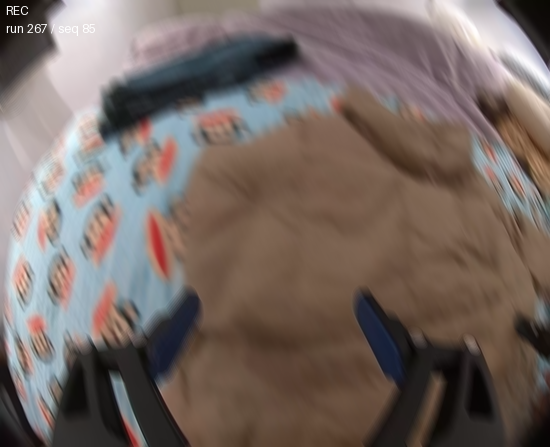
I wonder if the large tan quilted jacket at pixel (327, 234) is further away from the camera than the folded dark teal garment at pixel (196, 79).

no

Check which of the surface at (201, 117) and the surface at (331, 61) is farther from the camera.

the surface at (331, 61)

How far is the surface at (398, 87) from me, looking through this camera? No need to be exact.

0.37m

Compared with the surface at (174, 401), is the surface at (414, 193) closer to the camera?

no

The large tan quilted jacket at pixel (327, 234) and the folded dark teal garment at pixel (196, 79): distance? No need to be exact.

0.38m

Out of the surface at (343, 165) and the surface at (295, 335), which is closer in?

the surface at (295, 335)

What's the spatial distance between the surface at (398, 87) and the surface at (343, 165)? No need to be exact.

0.43m

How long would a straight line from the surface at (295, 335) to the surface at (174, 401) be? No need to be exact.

0.13m

